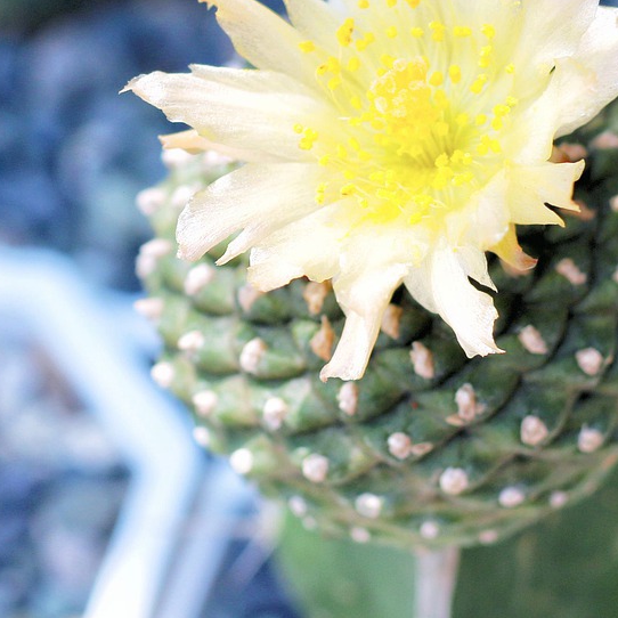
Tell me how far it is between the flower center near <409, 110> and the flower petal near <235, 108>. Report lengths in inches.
Roughly 0.4in.
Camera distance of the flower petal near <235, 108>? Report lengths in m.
Roughly 0.146m.
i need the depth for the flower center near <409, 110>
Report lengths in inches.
Roughly 5.8in.
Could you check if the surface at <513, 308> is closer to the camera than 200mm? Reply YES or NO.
YES.
